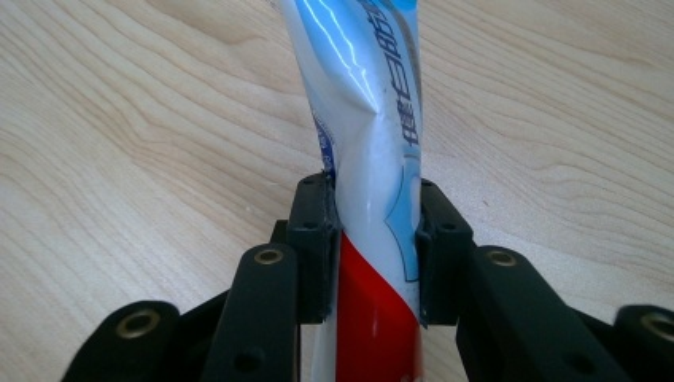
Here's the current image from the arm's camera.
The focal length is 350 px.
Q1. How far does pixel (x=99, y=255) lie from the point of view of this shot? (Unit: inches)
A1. 5.7 inches

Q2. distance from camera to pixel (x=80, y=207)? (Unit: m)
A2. 0.149 metres

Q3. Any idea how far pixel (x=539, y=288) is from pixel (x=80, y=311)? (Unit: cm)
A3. 16.2 centimetres

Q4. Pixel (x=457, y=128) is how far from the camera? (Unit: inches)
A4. 6.2 inches

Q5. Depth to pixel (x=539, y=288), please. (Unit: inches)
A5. 2.5 inches

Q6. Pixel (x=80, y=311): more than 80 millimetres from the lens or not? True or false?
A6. true

